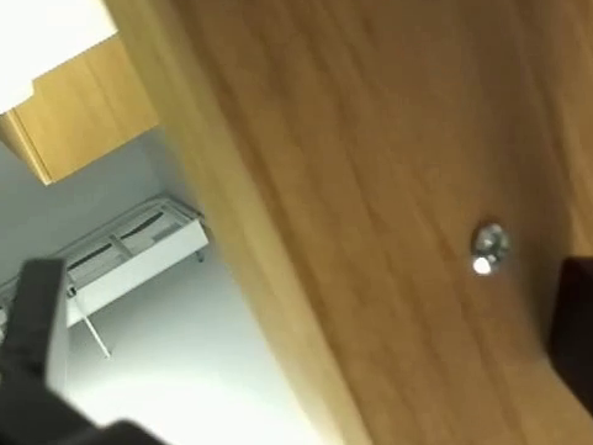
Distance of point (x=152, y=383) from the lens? 266.1 cm
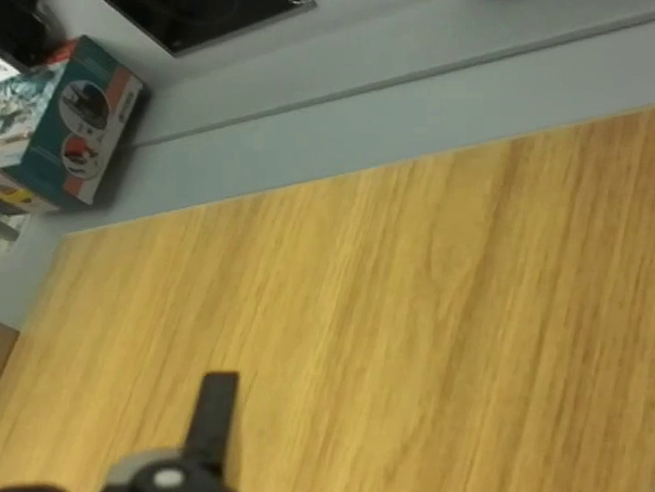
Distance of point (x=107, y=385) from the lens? 38.0 cm
